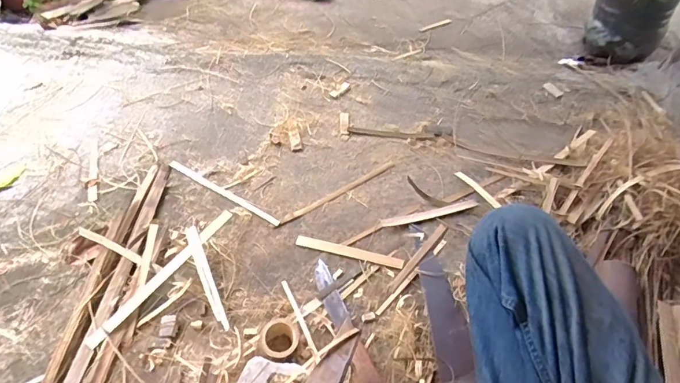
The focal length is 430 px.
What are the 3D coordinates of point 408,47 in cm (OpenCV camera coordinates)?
(23.6, -49.4, 149.1)

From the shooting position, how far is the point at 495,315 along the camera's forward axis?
531mm

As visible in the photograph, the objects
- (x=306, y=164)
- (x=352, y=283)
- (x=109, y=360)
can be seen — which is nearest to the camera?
(x=109, y=360)

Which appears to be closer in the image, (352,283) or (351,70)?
(352,283)

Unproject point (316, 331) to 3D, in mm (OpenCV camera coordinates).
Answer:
(-43, 255, 782)

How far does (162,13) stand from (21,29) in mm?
469

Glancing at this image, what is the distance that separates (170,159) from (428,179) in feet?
2.10

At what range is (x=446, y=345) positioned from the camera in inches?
29.62

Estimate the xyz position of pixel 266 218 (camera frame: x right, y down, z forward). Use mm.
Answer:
(-164, 61, 957)

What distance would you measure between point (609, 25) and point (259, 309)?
1.35 meters

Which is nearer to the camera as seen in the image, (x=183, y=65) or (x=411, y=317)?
(x=411, y=317)

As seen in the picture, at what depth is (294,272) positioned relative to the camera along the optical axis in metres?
0.87

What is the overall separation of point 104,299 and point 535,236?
2.414 ft

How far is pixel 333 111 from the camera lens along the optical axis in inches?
47.53

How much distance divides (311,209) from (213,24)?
97.7 cm

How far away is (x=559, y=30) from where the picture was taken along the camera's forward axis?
1.59 m

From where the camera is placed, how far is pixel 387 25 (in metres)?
1.61

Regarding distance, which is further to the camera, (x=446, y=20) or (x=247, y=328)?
(x=446, y=20)

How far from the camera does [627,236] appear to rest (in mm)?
877

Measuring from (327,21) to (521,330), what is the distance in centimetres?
141.3

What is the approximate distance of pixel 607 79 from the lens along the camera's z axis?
4.226 feet

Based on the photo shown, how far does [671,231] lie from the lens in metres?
0.84

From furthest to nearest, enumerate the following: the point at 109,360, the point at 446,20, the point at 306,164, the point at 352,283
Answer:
the point at 446,20 → the point at 306,164 → the point at 352,283 → the point at 109,360
